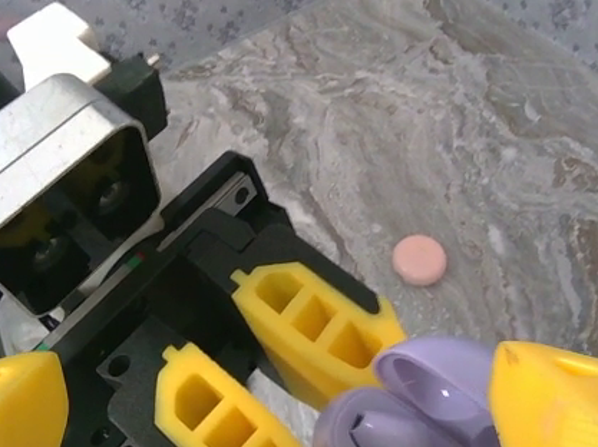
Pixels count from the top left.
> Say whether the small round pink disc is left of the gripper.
no
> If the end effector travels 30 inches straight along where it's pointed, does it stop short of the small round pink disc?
no
